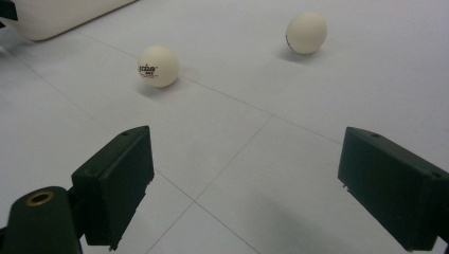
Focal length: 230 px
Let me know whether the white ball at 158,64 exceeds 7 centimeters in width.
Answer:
No.
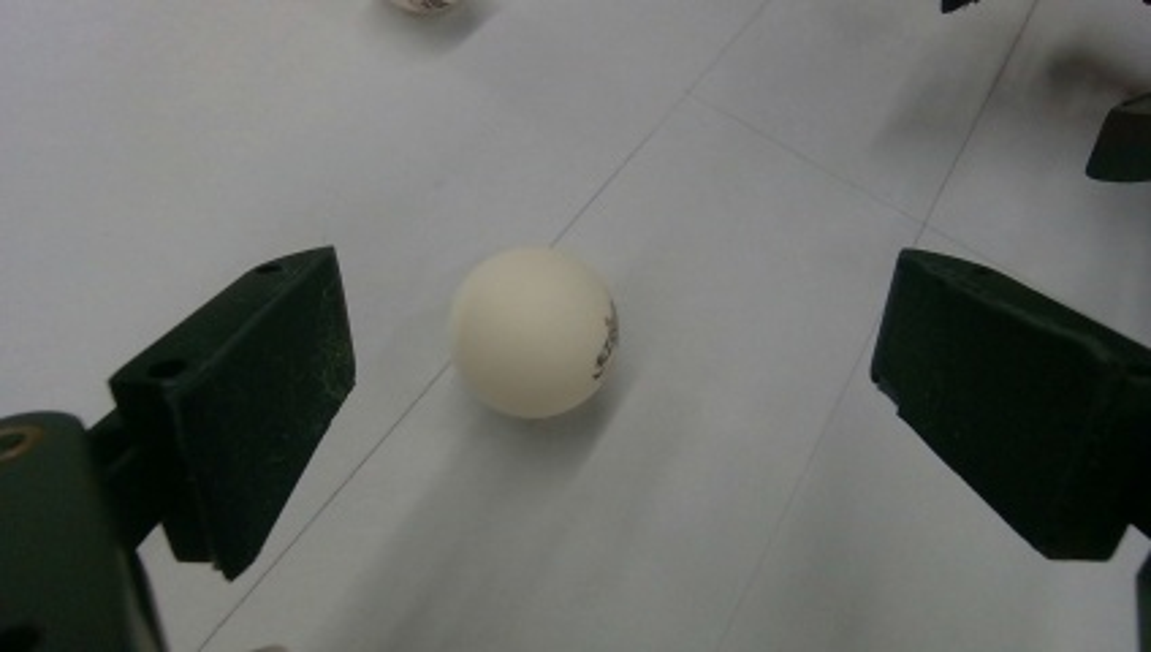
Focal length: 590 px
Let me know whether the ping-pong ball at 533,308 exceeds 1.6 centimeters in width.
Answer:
Yes.
